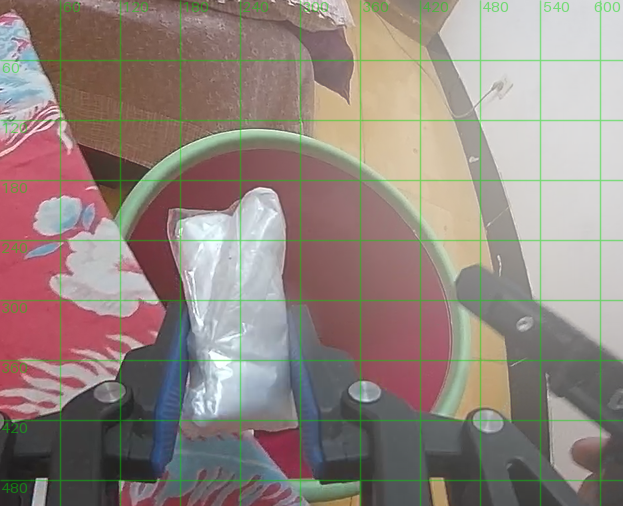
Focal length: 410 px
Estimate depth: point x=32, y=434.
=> about 2.4 in
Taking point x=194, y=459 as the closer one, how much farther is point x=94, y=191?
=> about 1.7 in
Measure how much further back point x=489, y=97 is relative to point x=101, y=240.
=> about 51.3 in
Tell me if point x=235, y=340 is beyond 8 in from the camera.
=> no
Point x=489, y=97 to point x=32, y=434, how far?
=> about 69.0 in
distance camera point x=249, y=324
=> about 4.2 in
